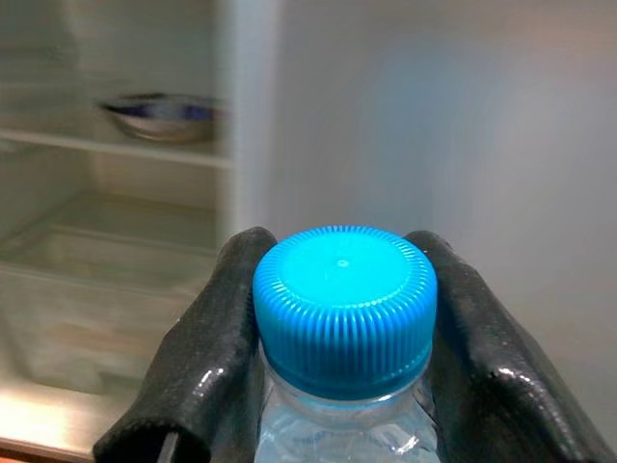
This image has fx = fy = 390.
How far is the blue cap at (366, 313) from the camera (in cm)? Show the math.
True span ≈ 3.0 cm
Endpoints: (255, 313), (435, 313)
Span in pixels = 435 − 255 = 180 px
Depth = focal length × true span / span in pixels = 390 × 3.0 / 180 = 6.5 cm
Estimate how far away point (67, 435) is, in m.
0.533
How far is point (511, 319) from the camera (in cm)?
6.2
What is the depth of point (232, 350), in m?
0.058
